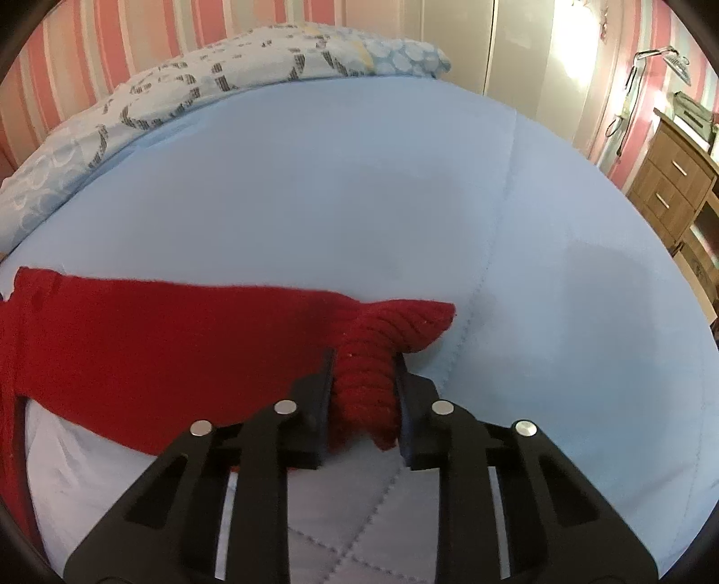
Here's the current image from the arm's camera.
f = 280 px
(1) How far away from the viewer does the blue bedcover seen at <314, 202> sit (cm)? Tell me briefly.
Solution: The blue bedcover seen at <314, 202> is at a depth of 20.2 centimetres.
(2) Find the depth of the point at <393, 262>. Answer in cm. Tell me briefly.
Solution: The camera sees the point at <393, 262> at a depth of 16.6 centimetres.
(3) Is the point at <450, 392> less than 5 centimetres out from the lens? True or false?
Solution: False
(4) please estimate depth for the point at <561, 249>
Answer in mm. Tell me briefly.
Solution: Seen from the camera, the point at <561, 249> lies at a depth of 169 millimetres.
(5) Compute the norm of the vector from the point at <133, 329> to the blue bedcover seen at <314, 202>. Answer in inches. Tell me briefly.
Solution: Going straight from the point at <133, 329> to the blue bedcover seen at <314, 202> covers 6.4 inches.
